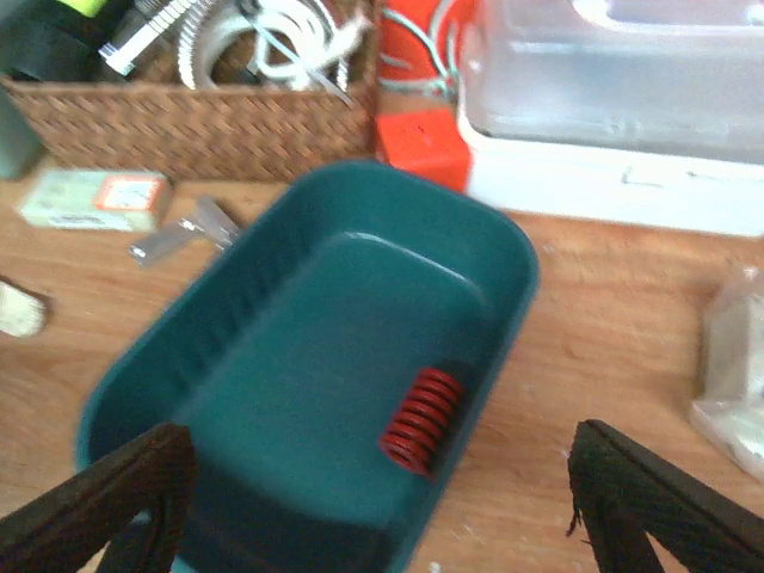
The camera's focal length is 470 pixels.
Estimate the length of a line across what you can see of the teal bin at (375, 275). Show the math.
Physical size ≈ 16.3 cm
Opposite edges: (167, 309), (461, 453)
Size in the image = sqrt((461 - 167)^2 + (453 - 309)^2) = 327 px
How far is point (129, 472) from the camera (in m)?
0.073
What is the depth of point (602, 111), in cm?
29.6
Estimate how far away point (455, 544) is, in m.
0.241
